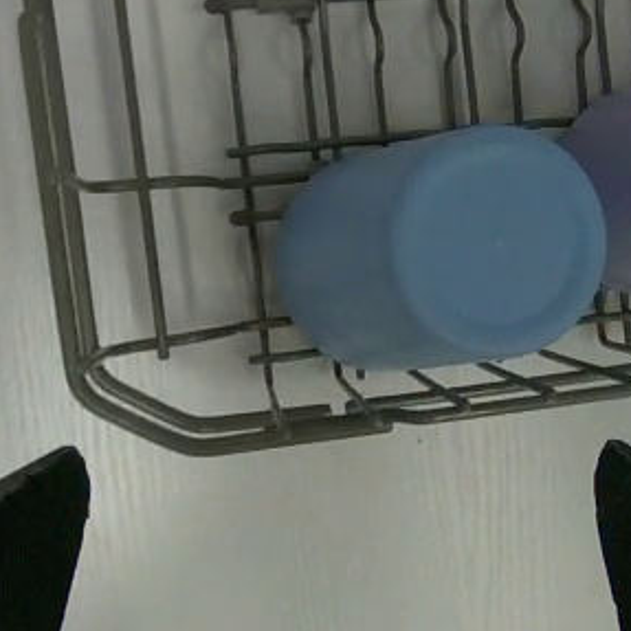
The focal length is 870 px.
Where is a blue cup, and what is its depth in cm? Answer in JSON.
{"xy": [440, 247], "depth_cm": 21.6}
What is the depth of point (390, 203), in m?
0.219
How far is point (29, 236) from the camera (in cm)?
34.1
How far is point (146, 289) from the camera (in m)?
0.348
